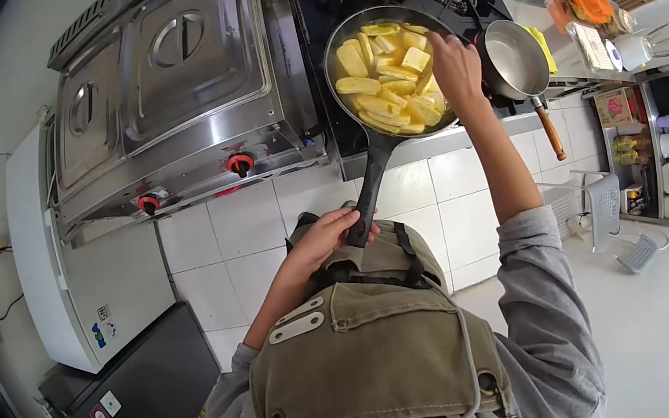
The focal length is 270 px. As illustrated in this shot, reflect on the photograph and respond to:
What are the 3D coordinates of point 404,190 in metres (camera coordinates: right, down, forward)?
(0.365, -0.095, 1.370)

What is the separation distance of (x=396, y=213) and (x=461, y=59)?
3.635 feet

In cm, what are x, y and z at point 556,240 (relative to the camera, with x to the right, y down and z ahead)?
(28.1, 4.3, 25.6)

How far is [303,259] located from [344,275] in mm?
85

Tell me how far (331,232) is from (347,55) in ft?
1.113

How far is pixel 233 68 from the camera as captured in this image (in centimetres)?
32.0

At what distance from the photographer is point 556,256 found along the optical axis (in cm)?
24.7

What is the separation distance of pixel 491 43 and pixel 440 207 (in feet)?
3.219

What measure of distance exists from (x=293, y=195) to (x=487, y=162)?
3.745 ft

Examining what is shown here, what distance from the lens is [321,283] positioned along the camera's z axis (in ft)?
1.374

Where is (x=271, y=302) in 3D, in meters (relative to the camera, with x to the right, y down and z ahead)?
(-0.097, 0.139, 0.379)

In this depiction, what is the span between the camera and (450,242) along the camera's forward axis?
4.497 feet

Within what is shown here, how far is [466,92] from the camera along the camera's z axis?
318mm

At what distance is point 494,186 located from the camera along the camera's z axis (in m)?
0.329

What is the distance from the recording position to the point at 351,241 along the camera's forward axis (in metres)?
0.422

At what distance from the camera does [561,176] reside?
1.330 metres

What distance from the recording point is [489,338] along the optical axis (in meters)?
0.204
